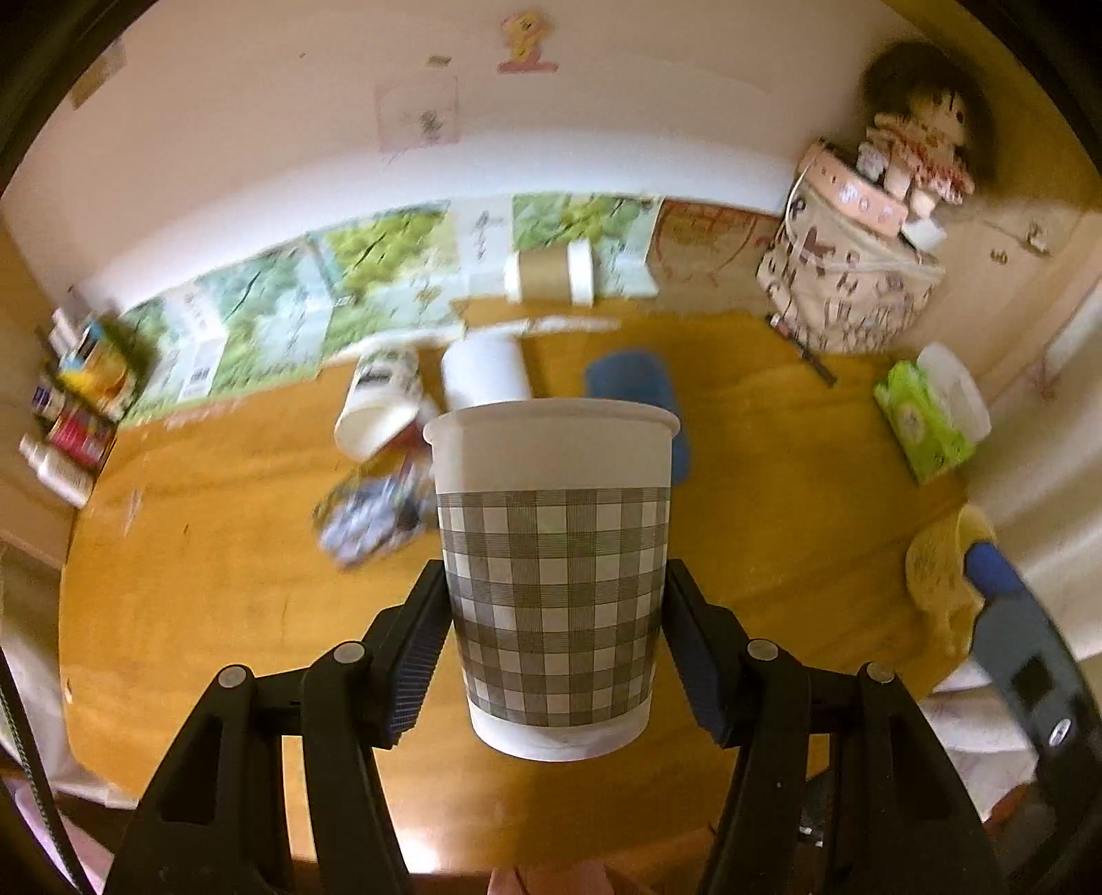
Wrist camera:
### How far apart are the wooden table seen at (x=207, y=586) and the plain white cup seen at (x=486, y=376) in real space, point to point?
307 millimetres

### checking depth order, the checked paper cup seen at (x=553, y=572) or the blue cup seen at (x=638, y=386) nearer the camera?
the checked paper cup

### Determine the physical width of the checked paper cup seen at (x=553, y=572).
53 millimetres

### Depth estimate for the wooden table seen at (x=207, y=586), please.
266 millimetres

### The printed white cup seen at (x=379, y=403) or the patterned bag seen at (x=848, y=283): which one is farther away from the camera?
the patterned bag

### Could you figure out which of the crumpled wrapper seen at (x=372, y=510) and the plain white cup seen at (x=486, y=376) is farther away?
the plain white cup

